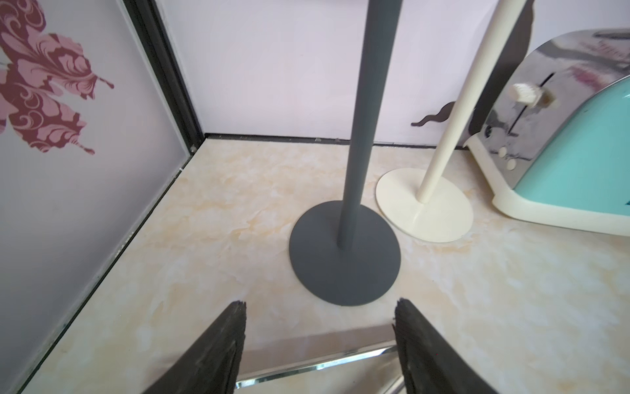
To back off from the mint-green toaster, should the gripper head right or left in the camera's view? left
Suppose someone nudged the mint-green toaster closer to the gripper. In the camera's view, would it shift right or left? left
